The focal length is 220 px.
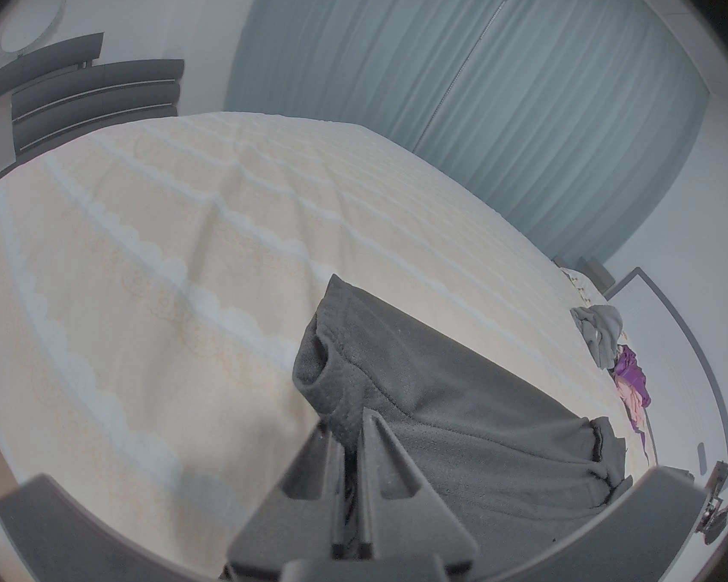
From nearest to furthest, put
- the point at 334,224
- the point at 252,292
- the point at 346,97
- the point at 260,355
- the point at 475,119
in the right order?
the point at 260,355, the point at 252,292, the point at 334,224, the point at 475,119, the point at 346,97

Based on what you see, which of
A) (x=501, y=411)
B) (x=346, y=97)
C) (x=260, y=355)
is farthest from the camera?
(x=346, y=97)

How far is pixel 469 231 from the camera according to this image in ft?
1.491

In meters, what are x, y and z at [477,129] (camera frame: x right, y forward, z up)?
(0.712, 1.121, 1.002)

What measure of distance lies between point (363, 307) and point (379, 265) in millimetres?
65

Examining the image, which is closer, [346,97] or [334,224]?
[334,224]

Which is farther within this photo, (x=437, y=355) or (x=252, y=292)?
(x=437, y=355)

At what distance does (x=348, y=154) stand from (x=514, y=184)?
1357 mm

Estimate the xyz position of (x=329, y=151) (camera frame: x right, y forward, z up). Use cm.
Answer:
(-6.6, 40.3, 28.0)

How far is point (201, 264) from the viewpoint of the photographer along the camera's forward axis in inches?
4.63

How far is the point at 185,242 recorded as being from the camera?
120mm

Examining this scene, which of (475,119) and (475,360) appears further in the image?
(475,119)

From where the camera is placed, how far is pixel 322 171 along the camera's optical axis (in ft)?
1.005

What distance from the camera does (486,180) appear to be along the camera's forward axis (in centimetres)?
128.4

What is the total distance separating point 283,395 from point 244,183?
0.207m

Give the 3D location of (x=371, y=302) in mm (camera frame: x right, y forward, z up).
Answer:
(5, 163, -8)

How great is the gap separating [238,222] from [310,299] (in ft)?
0.289

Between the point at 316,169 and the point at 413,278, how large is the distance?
0.222 m

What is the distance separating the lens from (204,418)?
0.239 feet

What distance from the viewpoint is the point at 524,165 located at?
1142 millimetres

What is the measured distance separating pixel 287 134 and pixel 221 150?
216 millimetres

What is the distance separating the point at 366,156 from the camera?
0.511 m

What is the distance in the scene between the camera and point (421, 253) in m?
0.265
